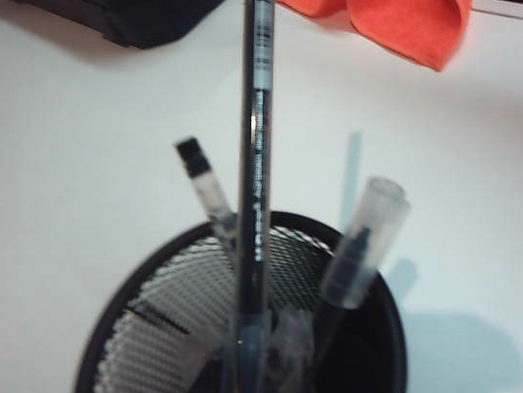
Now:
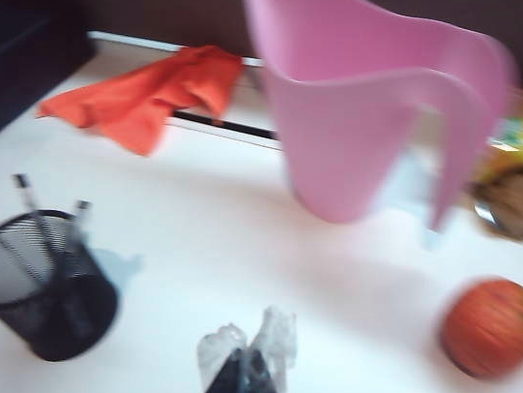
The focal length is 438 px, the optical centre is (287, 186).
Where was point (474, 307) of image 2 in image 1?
out of view
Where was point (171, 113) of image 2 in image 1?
out of view
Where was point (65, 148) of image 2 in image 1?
[294, 51]
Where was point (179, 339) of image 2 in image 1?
out of view
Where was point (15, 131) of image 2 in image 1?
[222, 22]
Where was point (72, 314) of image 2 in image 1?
out of view
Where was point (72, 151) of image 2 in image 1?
[306, 56]
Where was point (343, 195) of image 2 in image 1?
out of view
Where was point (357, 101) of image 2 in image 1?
out of view
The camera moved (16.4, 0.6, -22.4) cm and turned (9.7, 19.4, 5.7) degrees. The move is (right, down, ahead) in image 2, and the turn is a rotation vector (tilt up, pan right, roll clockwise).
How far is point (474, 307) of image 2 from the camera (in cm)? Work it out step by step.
Match in image 1: out of view, so can't triangulate
Depth by eye ≈ 31.8 cm
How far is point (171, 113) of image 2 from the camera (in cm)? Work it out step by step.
Match in image 1: out of view, so can't triangulate
Depth by eye ≈ 59.7 cm
